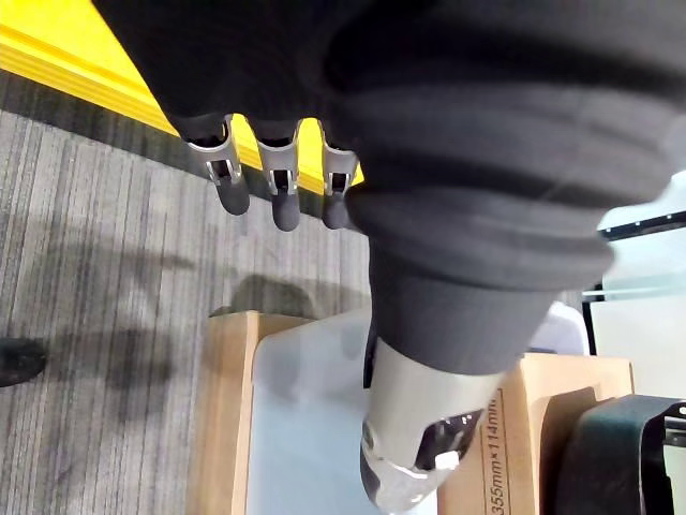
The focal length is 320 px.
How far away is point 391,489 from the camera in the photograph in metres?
0.107

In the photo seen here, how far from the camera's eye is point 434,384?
0.081 m

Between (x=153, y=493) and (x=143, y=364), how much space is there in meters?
0.193

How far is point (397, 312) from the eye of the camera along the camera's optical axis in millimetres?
78

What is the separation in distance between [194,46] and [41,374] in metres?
0.572

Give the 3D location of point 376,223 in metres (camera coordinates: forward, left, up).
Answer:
(0.068, -0.005, 0.009)

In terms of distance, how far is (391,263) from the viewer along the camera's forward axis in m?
0.072

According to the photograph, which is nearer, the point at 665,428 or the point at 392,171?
the point at 392,171

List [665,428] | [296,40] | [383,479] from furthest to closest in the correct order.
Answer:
[665,428]
[383,479]
[296,40]

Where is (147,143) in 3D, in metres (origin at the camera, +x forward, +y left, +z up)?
(0.573, 0.358, 0.220)

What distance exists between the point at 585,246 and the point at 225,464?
2.046ft

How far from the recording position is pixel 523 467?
18.8 centimetres

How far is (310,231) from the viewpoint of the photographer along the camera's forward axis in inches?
29.93

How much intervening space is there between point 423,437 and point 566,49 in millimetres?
91

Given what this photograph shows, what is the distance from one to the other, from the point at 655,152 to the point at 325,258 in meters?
0.724

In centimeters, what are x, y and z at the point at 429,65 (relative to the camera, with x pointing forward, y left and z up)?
(5.3, -1.3, 3.3)

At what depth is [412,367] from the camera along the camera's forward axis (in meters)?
0.081

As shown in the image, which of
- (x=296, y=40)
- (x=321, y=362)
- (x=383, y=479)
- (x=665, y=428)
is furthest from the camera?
(x=321, y=362)

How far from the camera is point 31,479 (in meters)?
0.414

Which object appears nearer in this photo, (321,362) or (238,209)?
(238,209)

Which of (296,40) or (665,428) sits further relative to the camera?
(665,428)

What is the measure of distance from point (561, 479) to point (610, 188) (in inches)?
7.81

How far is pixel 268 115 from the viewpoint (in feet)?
0.288
